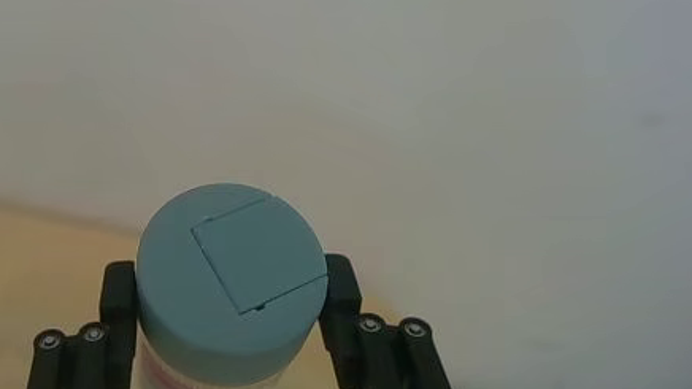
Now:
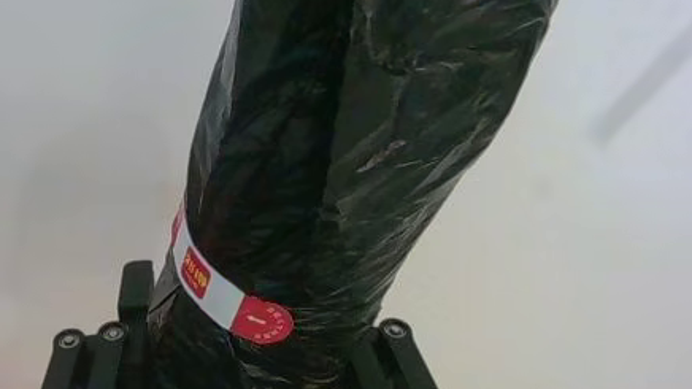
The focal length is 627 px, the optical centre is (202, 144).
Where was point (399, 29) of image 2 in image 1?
moved
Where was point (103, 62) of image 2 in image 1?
out of view
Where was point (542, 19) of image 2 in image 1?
out of view
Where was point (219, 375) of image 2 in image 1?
moved
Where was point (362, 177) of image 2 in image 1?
moved
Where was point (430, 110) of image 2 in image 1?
moved
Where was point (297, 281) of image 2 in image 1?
moved
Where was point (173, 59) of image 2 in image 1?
out of view
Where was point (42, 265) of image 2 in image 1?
out of view
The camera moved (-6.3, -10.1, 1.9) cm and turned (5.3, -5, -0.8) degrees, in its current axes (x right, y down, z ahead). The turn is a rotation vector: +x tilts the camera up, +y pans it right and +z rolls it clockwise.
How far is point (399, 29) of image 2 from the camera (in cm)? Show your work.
In image 1: it moved, so can't triangulate
Depth ≈ 7.4 cm
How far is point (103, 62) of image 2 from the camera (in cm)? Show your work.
In image 1: out of view, so can't triangulate
Depth ≈ 21.9 cm
